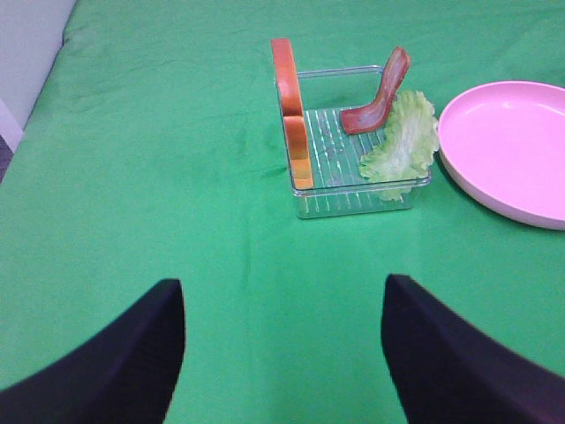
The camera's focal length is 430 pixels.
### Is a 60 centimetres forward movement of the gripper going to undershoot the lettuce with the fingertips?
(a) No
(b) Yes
(a) No

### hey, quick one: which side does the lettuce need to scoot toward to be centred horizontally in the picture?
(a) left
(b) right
(a) left

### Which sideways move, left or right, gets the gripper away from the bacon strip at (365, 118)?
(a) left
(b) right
(a) left

